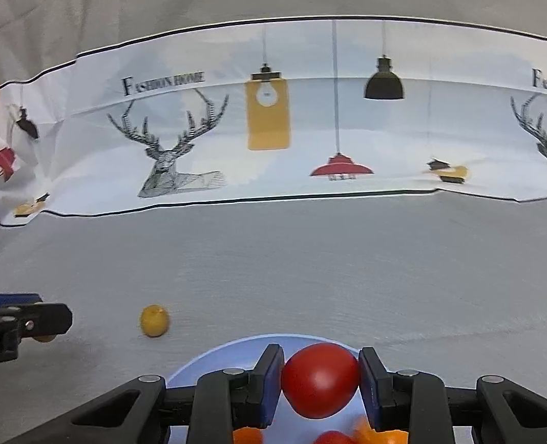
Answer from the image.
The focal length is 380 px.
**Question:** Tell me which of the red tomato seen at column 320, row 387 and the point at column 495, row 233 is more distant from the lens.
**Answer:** the point at column 495, row 233

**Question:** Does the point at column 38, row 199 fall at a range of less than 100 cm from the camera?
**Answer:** yes

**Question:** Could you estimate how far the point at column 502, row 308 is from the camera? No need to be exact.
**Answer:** ~30 cm

